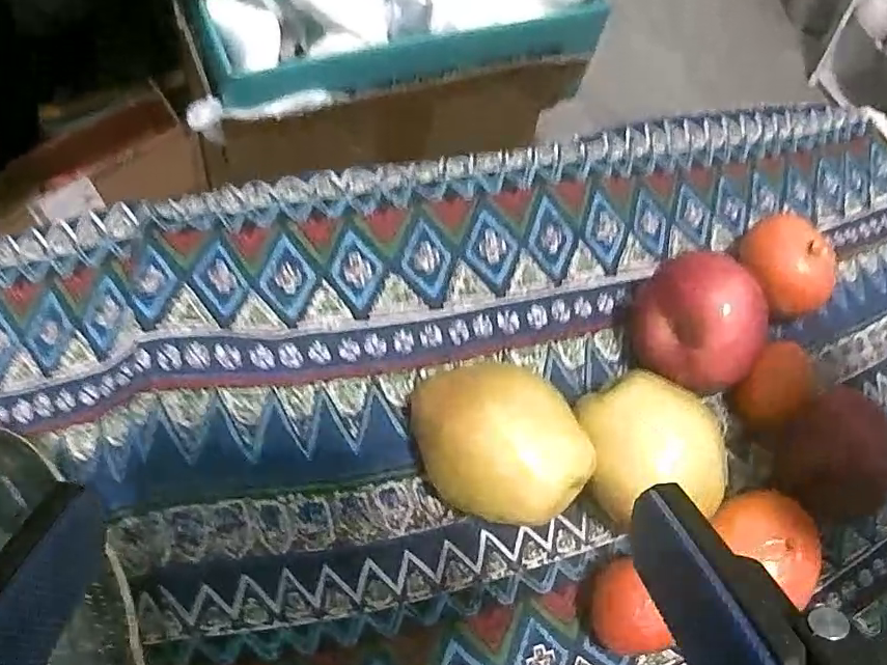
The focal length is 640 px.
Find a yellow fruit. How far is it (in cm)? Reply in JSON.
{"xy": [502, 444], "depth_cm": 23.7}
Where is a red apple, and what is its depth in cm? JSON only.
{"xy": [698, 312], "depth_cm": 26.7}
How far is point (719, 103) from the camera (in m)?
0.985
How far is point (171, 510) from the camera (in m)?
0.246
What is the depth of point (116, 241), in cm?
32.9
